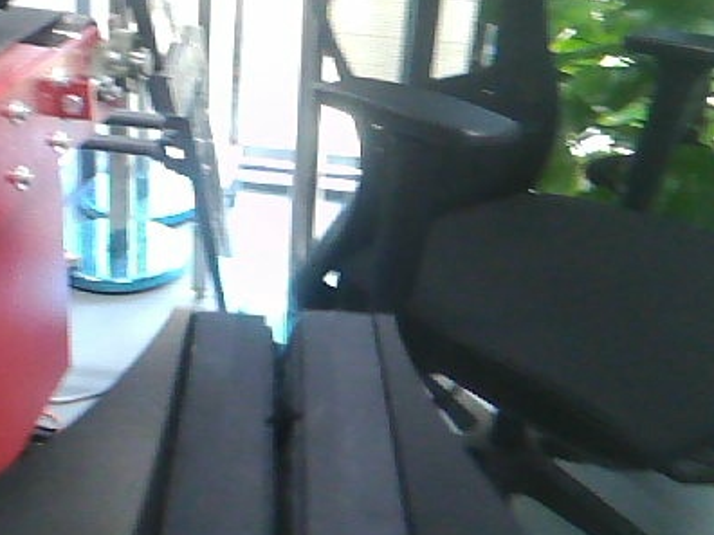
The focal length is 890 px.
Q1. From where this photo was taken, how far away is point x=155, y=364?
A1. 0.11m.

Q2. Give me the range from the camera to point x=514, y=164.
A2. 1.30m.

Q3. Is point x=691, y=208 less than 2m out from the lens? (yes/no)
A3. Yes.

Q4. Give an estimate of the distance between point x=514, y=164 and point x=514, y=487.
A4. 0.44m.

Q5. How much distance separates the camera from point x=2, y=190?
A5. 0.65m.

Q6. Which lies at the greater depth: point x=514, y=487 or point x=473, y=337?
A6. Point x=514, y=487.

